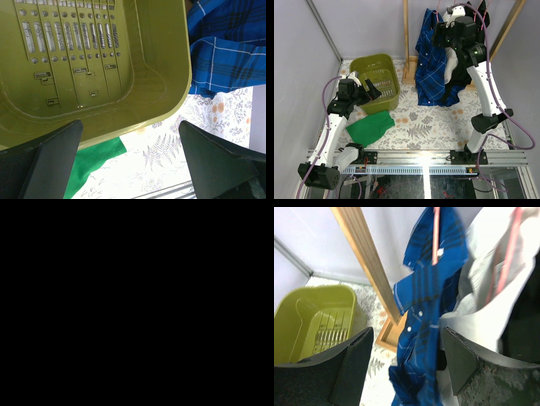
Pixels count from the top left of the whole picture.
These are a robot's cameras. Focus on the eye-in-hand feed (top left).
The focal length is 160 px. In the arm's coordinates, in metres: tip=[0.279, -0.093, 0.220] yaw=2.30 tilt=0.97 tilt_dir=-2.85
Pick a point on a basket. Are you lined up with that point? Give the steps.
Basket: pixel (158, 83)
Where the gripper would land, going straight down: (79, 109)
Offset right in the image ≈ 0.125 m
Offset up in the image ≈ 0.050 m
Image right, in the arm's axes = (cos(yaw), sin(yaw)) = (cos(2.30), sin(2.30)) = (-0.666, 0.746)
Image up, in the arm's axes = (-sin(yaw), cos(yaw)) = (-0.746, -0.666)
Move = offset right × image right + offset up × image up = 0.125 × (-0.666, 0.746) + 0.050 × (-0.746, -0.666) = (-0.121, 0.060) m
New position = tip + move = (0.279, -0.093) + (-0.121, 0.060) = (0.158, -0.033) m
Length of the move = √((-0.121)² + 0.060²) = 0.135 m
Lined up (within 0.02 m)? 0.135 ≥ 0.02, so no
